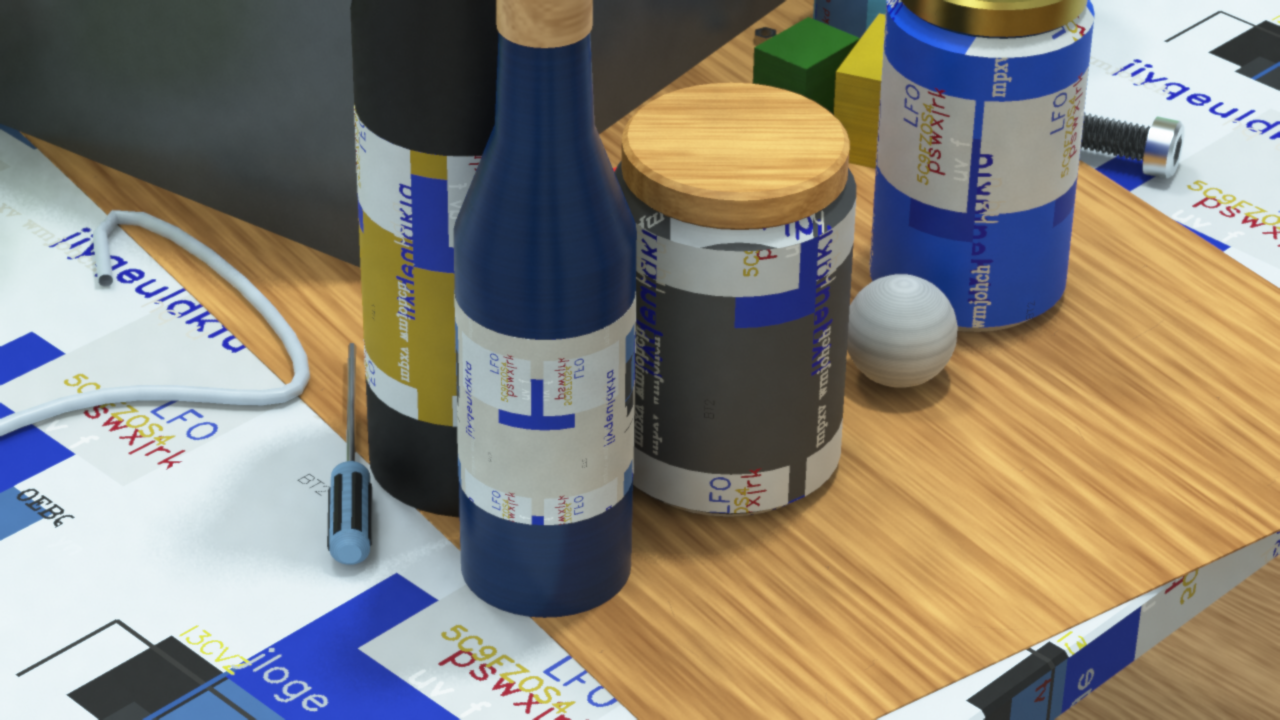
camera-to-ball at 901,331 distance - 1.192 m
point 1073,75 distance to camera - 1.197 m
sensor-to-bottle at 545,333 distance - 1.036 m
depth of the jar at 738,295 - 1.090 m
closer to viewer point 1058,307 vs point 437,227 - point 437,227
point 366,397 depth value - 1.161 m
straight-line distance point 366,397 to the ball at 901,331 - 0.200 m
sensor-to-point 976,489 distance - 1.167 m
